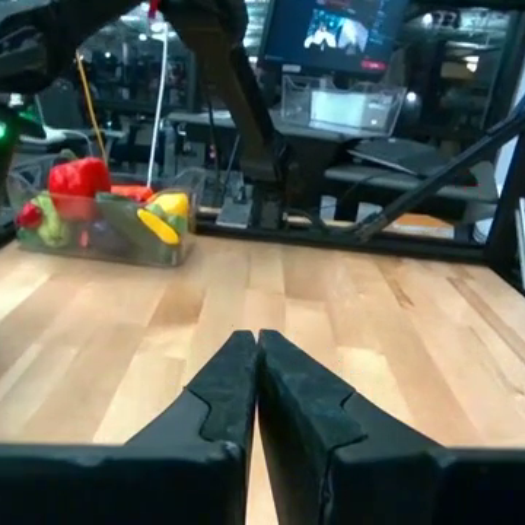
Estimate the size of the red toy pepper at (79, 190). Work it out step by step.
Real size: about 8.0 cm
Opposite edges: (79, 159), (79, 220)
Size in the image = 220 - 159 = 61 px
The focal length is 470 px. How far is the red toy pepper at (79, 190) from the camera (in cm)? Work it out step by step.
Distance from the camera = focal length * real size / size in the image = 470 * 8.0 / 61 = 61.6 cm
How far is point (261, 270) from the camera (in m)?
0.638
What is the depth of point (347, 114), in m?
1.153
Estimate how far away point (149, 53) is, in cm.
303.9
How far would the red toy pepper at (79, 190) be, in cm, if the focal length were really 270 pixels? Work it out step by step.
Distance from the camera = focal length * real size / size in the image = 270 * 8.0 / 61 = 35.4 cm
